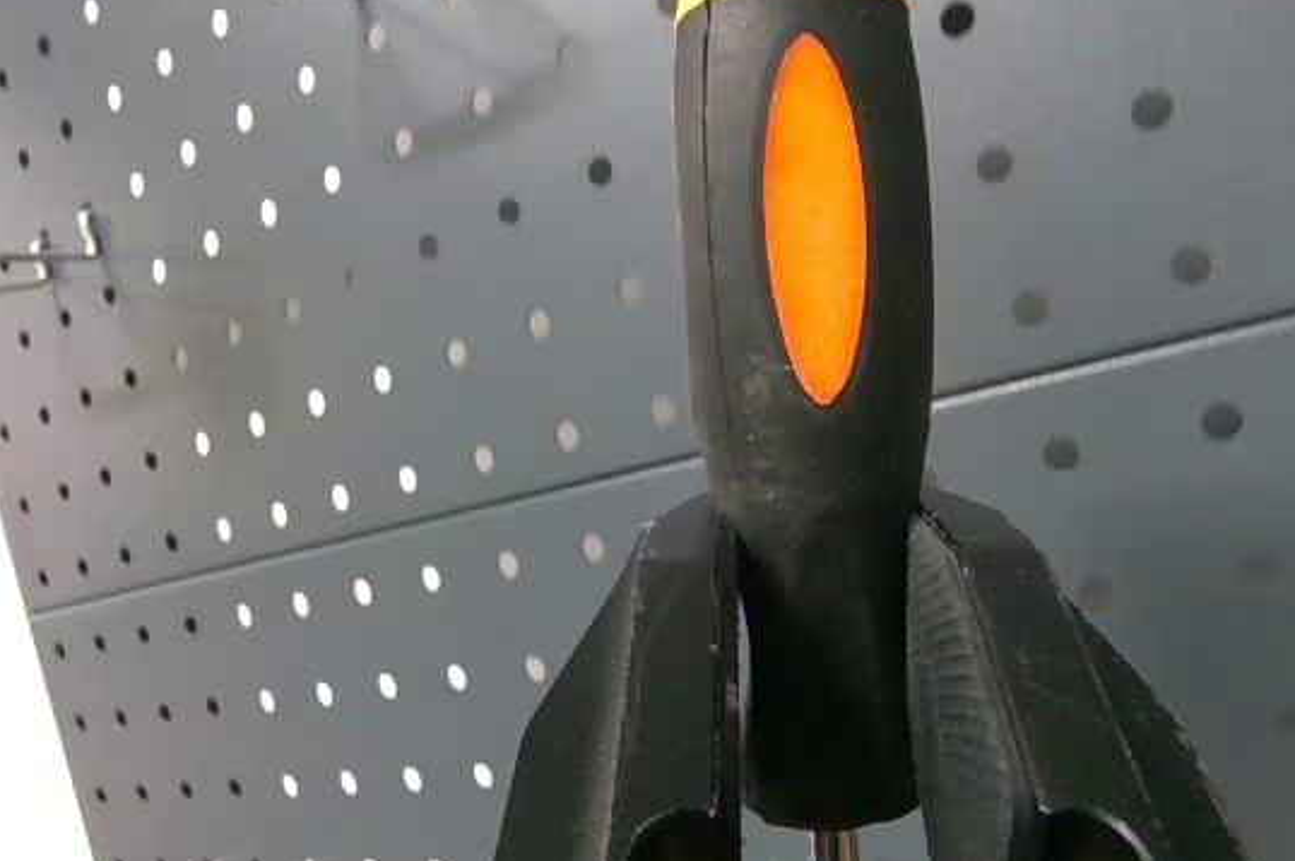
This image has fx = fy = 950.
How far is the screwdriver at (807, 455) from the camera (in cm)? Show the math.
Actual span ≈ 2.0 cm
Edge pixels: (704, 461), (923, 449)
Span in the image = √((923 - 704)² + (461 - 449)²) = 219 px
Distance = focal length × actual span / span in the image = 950 × 2.0 / 219 = 8.7 cm
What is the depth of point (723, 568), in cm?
8.0
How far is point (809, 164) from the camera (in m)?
0.08
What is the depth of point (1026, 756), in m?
0.06
